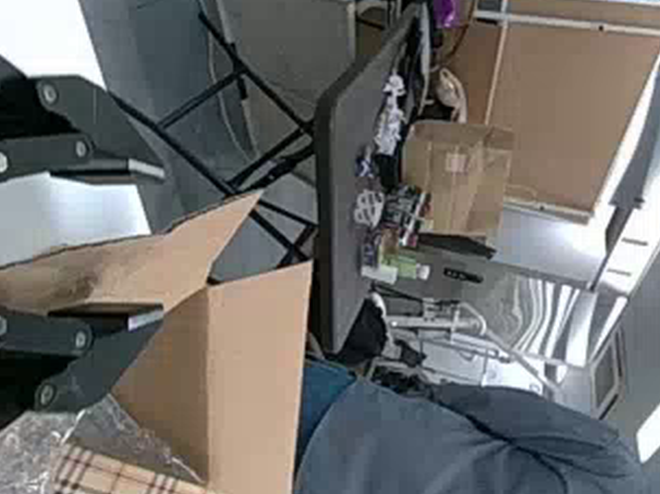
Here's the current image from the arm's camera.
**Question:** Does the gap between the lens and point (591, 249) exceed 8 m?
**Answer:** No.

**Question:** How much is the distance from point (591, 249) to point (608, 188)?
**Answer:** 1.35 m.

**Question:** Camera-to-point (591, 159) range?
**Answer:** 2.90 m.

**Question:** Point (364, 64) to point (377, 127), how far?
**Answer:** 0.20 m.

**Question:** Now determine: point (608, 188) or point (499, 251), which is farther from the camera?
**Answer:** Point (499, 251).

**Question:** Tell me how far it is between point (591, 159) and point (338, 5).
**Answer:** 2.25 m.

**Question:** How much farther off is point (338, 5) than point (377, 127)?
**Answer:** 0.22 m.

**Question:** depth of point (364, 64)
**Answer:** 0.97 m.

